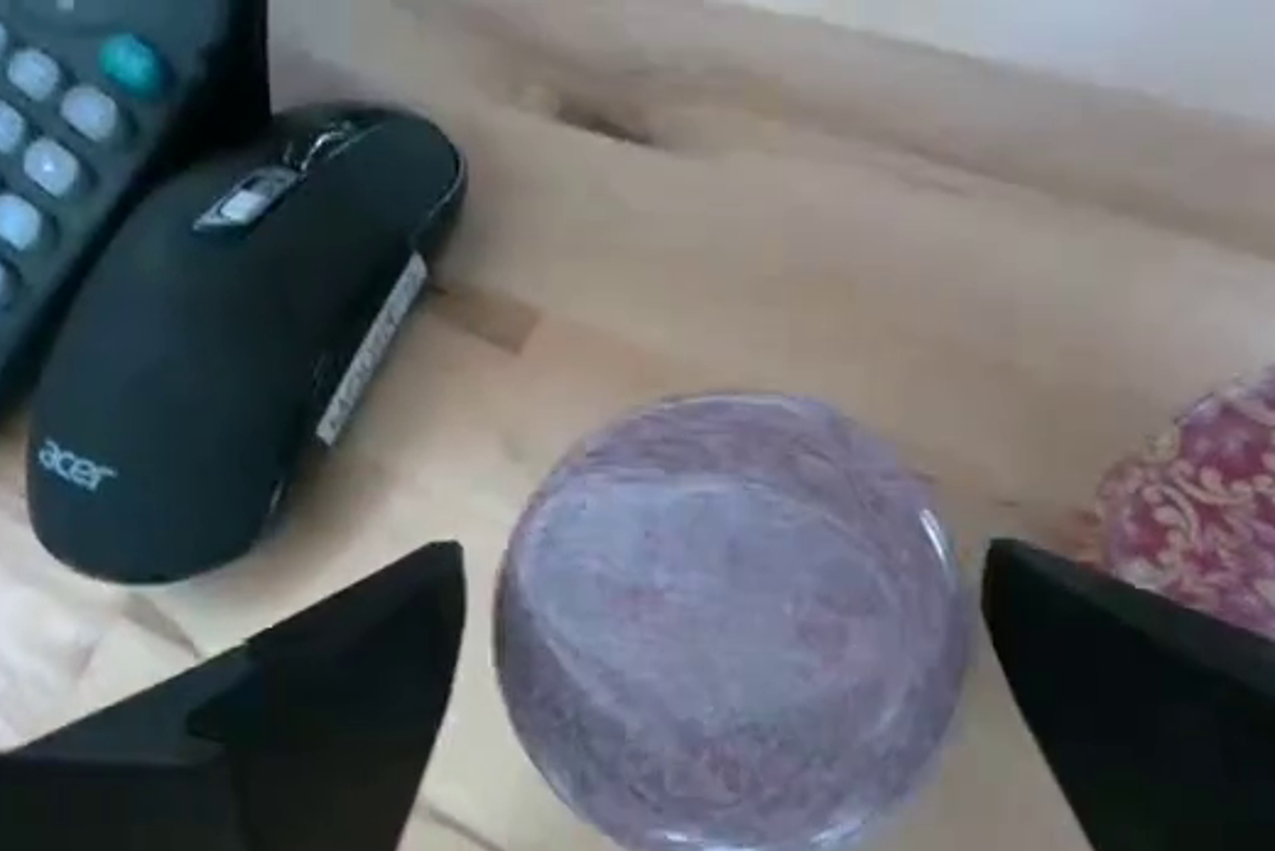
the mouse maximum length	0.112 m
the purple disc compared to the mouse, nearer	the purple disc
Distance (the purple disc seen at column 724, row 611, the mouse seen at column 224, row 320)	0.115 m
